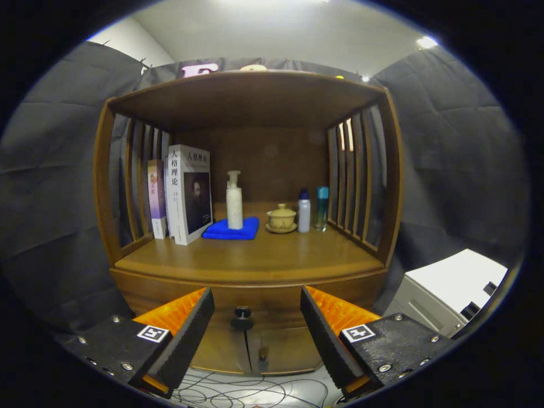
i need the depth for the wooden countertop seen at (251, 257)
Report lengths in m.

Around 0.353 meters.

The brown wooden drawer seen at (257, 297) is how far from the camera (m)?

Around 0.258 meters.

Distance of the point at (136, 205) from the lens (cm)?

Around 36.4 centimeters.

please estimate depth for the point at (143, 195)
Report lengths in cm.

Around 38.1 centimeters.

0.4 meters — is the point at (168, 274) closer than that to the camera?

Yes.

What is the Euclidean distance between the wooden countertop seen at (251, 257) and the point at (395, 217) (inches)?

Around 11.2 inches.

